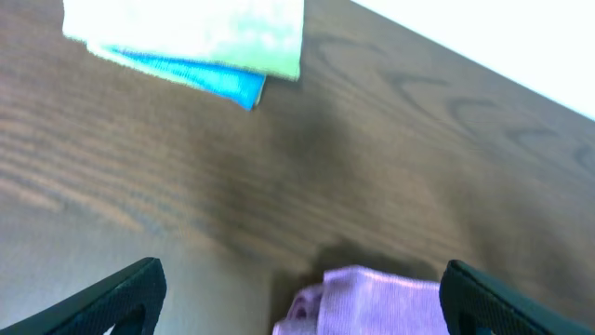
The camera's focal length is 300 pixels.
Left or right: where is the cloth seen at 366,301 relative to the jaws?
Right.
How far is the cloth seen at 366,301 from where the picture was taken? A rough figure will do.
Approximately 23 cm.
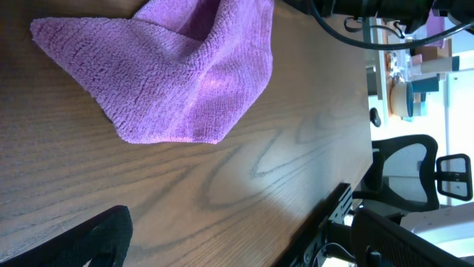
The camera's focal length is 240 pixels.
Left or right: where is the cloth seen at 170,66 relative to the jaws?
Left.
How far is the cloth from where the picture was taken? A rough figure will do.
Approximately 21 cm.
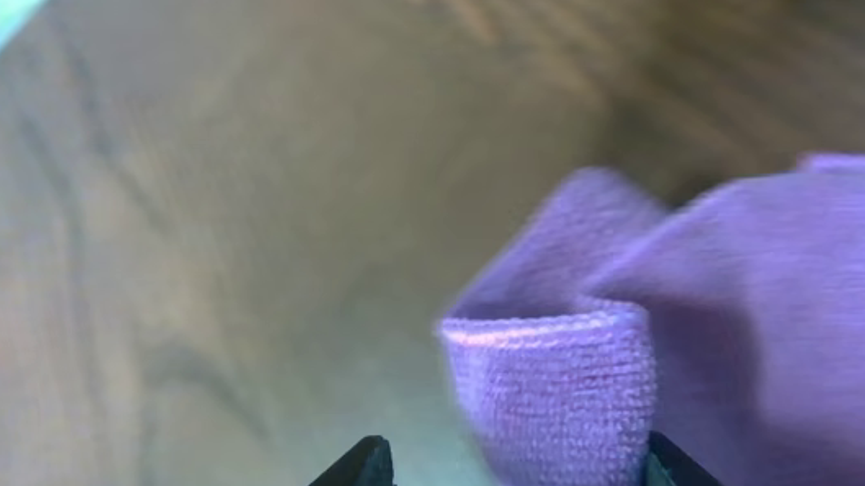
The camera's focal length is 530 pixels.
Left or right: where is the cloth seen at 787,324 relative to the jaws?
Right.
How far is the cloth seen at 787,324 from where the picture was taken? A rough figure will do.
Approximately 14 cm.
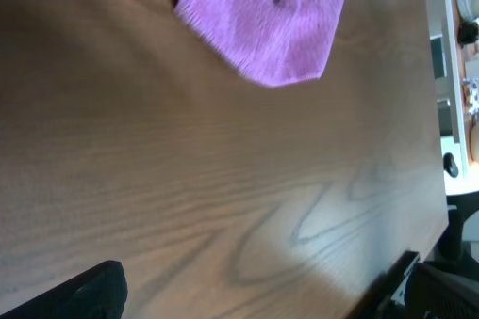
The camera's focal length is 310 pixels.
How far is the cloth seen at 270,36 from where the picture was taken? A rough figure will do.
Approximately 32 cm.
